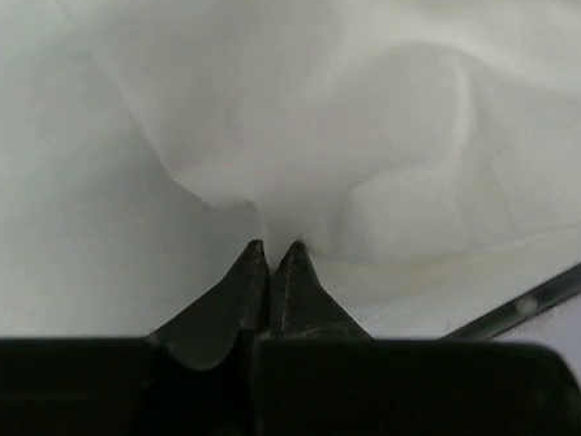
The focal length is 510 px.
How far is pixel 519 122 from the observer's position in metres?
0.184

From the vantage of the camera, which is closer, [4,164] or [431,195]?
[4,164]

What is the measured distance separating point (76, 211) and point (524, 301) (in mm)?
201

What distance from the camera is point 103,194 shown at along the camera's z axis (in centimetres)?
16.1

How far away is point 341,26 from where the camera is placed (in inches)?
5.95

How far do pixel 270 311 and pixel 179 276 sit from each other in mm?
91

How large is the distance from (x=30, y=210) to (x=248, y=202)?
0.223 feet

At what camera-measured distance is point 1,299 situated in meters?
0.172

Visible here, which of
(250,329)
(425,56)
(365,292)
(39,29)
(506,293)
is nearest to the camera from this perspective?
(250,329)

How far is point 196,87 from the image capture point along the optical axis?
15.0cm

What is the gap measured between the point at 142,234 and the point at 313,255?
62mm

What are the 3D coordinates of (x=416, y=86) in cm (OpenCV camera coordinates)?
(4.2, -4.4, 16.8)

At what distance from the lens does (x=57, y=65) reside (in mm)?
139

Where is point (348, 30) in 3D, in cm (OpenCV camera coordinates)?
(1.8, -5.7, 15.2)

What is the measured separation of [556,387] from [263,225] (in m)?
0.150

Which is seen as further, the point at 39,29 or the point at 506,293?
the point at 506,293

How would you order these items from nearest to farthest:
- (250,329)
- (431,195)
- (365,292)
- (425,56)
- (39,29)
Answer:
1. (250,329)
2. (39,29)
3. (425,56)
4. (431,195)
5. (365,292)

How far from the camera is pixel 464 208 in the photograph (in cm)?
19.8

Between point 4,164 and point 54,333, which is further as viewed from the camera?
point 54,333

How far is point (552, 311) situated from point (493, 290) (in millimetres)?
38

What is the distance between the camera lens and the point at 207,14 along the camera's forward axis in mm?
140

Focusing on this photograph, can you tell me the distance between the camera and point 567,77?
0.178 metres

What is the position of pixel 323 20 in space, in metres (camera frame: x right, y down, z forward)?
(0.010, -0.059, 0.148)
